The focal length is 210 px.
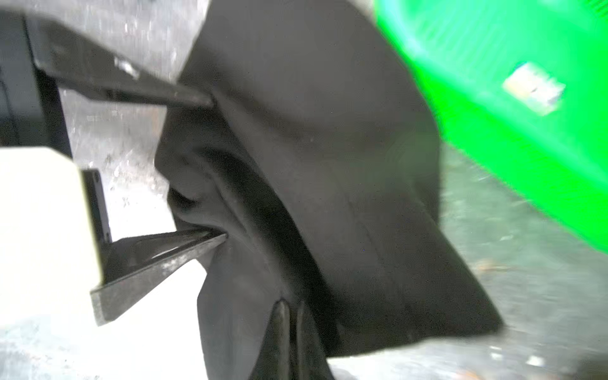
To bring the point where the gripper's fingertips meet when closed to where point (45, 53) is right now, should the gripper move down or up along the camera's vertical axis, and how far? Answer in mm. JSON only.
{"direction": "up", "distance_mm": 102}

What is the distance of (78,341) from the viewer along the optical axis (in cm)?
20.7

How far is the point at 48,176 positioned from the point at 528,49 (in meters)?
0.413

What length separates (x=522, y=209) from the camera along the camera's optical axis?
226 mm

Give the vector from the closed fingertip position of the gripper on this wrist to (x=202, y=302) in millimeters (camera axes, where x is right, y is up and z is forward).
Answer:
(-83, -45, 99)

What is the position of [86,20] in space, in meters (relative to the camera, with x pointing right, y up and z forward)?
(-0.232, 0.178, 0.239)

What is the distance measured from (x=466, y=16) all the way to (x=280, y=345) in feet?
1.130

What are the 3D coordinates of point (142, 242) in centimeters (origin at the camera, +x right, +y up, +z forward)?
(-10.6, -3.4, 15.1)

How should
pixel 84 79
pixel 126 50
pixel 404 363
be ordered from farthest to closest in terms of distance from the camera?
1. pixel 126 50
2. pixel 404 363
3. pixel 84 79

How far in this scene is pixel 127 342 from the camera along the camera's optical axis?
20.7 centimetres

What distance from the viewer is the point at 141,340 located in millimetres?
207

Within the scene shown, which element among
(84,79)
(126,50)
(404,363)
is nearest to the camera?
(84,79)

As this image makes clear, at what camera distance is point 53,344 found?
0.676 feet

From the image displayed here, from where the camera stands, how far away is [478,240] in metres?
0.222

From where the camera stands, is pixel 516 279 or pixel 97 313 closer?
pixel 97 313

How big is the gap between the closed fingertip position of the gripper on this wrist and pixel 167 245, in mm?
107

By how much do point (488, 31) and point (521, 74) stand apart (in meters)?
0.056

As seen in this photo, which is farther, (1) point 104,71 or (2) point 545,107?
(2) point 545,107

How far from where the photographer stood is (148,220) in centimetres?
21.7

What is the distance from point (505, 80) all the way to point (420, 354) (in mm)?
283

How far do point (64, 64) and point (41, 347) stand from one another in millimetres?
268

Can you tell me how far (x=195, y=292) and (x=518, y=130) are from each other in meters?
0.280

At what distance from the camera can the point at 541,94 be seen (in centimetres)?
22.5

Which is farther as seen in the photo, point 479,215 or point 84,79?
point 479,215

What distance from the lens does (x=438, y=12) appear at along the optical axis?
0.780ft

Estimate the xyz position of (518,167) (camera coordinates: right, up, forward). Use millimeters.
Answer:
(188, 17, 177)

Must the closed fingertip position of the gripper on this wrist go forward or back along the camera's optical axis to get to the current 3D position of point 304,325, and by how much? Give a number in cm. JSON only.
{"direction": "back", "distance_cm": 1.8}
